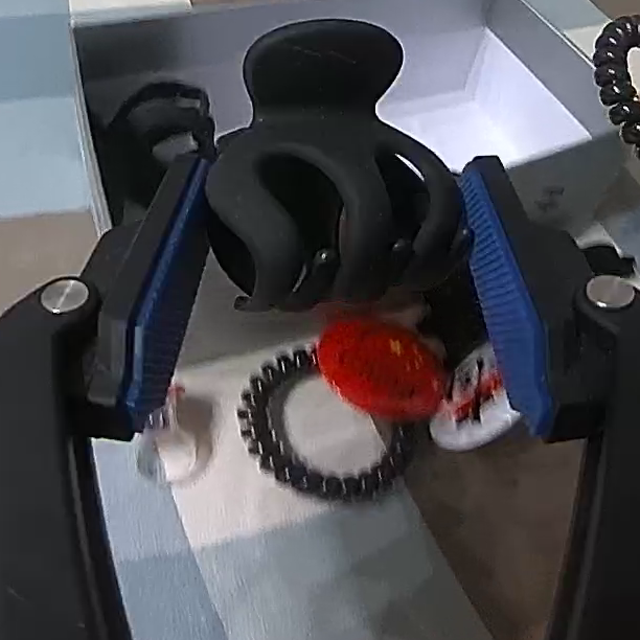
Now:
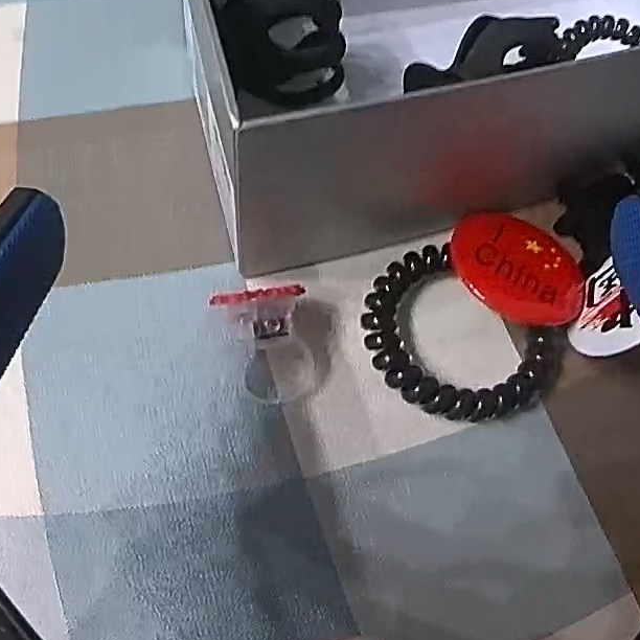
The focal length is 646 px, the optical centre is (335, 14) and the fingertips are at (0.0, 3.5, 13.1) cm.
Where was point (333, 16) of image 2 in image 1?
[208, 131]
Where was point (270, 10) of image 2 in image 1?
[150, 127]
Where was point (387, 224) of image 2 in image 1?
[262, 328]
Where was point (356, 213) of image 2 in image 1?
[232, 318]
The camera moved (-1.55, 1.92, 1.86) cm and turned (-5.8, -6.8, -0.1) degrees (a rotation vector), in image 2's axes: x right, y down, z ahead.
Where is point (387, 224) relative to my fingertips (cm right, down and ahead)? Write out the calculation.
Match in image 1: (262, 328)
Lens distortion: too large to triangulate
Depth ≈ 16.4 cm
Right of the camera ≈ 1.4 cm
Down from the camera ≈ 5.5 cm
Offset = (right, down, depth) - fingertips = (1.4, 5.5, 16.4) - (0.0, 3.5, 13.1) = (1.4, 2.0, 3.3) cm
Between the fingers? no
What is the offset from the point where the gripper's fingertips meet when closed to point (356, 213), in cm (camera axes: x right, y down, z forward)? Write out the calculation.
Match in image 1: (232, 318)
Lens distortion: too large to triangulate
Depth ≈ 15.7 cm
Right of the camera ≈ 0.5 cm
Down from the camera ≈ 5.0 cm
Offset = (right, down, depth) - fingertips = (0.5, 5.0, 15.7) - (0.0, 3.5, 13.1) = (0.5, 1.5, 2.6) cm
Between the fingers? no
